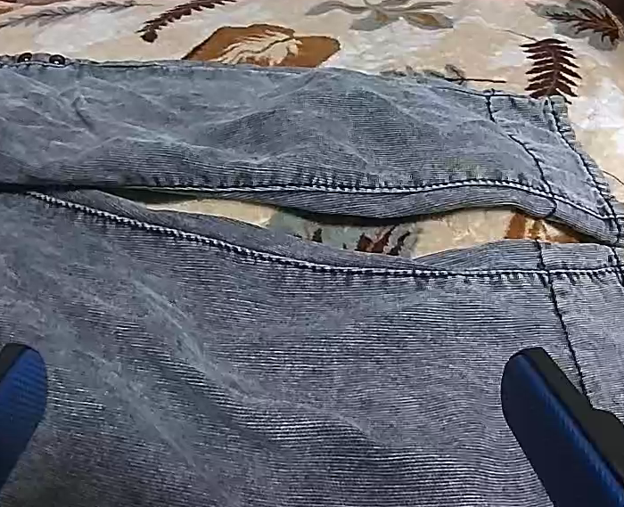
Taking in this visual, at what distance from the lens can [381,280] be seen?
25.5cm

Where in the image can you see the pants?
(189, 273)

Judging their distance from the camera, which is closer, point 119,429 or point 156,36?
point 119,429

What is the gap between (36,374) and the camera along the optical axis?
100mm

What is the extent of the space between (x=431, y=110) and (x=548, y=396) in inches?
10.16

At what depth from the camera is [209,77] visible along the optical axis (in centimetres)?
39.5

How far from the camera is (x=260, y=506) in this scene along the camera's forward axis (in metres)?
0.173

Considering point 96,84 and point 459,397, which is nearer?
point 459,397

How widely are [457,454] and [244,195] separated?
0.549 feet

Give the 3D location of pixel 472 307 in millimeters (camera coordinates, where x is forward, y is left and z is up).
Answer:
(242, -73, -26)

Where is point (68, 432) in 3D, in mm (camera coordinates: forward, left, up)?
(183, 89, -69)

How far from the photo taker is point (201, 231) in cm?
27.1

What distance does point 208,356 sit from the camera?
0.220 meters

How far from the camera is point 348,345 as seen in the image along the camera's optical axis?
22.8cm

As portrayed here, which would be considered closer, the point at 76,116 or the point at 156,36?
the point at 76,116

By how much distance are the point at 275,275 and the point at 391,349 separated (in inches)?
2.59

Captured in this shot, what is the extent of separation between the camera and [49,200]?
0.915ft

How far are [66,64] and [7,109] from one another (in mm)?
118
